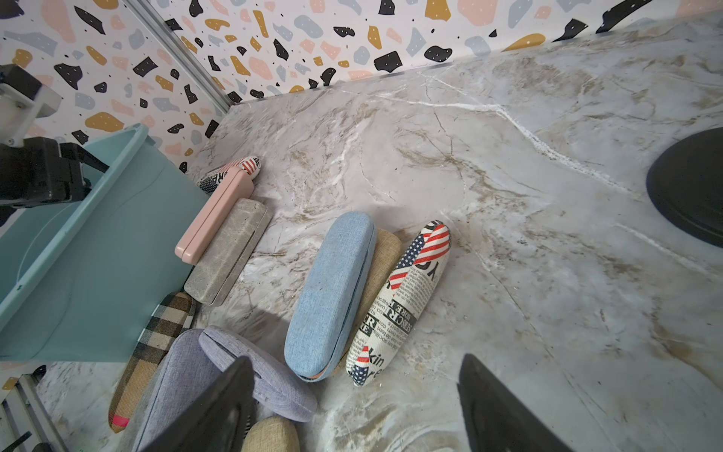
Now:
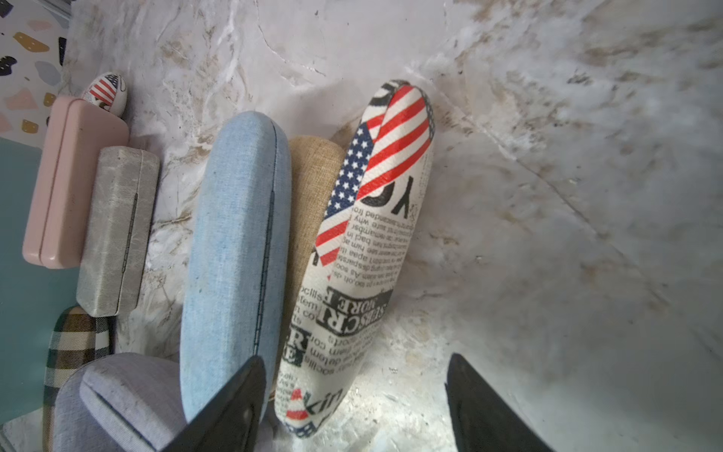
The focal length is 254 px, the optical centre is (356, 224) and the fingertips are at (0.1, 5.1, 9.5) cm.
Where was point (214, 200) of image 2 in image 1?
[338, 247]
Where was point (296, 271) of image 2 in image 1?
[364, 296]
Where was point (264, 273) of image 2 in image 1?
[355, 289]
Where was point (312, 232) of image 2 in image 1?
[378, 278]
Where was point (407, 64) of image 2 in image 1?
[441, 209]
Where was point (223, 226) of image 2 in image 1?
[343, 260]
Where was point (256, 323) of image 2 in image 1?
[346, 312]
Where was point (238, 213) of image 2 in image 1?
[352, 256]
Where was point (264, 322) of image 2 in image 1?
[350, 313]
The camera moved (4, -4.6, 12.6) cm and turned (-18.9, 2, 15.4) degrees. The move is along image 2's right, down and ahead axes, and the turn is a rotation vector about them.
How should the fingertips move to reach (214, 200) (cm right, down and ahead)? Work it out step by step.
Same point in image 1: (338, 247)
Lens distortion: small
Without the rotation = (338, 247) rotated by (18.9, -2, -15.4) degrees = (324, 168)
Shift in x = 324 - 214 = 110 px
Pixels from centre = 324 - 356 = -32 px
Depth = (focal length · move right - pixels from centre · move ahead) / shift = (254 · 4 - (-32) · 12.6) / 110 = (1016 - (-403.2)) / 110 = 1419.2 / 110 = 12.9 cm
Right of the camera = (x - centre x) · depth / focal length = (214 - 356) · 12.9 / 254 = -7.2 cm
Down from the camera = (y - centre y) · depth / focal length = (200 - 224) · 12.9 / 254 = -1.2 cm
From the fingertips = (right, down, depth) - fingertips = (-7.2, -1.2, 12.9) - (0.1, 5.1, 9.5) = (-7.3, -6.3, 3.4) cm
If I closed now, would that point be between the fingertips? no
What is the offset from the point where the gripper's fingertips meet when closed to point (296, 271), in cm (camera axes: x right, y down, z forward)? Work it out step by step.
Same point in image 1: (364, 296)
Lens distortion: small
Without the rotation = (364, 296) rotated by (18.9, -2, -15.4) degrees = (362, 208)
Shift in x = 362 - 296 = 66 px
Pixels from centre = 362 - 356 = 6 px
Depth = (focal length · move right - pixels from centre · move ahead) / shift = (254 · 4 - 6 · 12.6) / 66 = (1016 - 75.6) / 66 = 940.4 / 66 = 14.2 cm
Right of the camera = (x - centre x) · depth / focal length = (296 - 356) · 14.2 / 254 = -3.4 cm
Down from the camera = (y - centre y) · depth / focal length = (271 - 224) · 14.2 / 254 = 2.6 cm
From the fingertips = (right, down, depth) - fingertips = (-3.4, 2.6, 14.2) - (0.1, 5.1, 9.5) = (-3.5, -2.5, 4.7) cm
If I closed now, would that point be between the fingertips? no
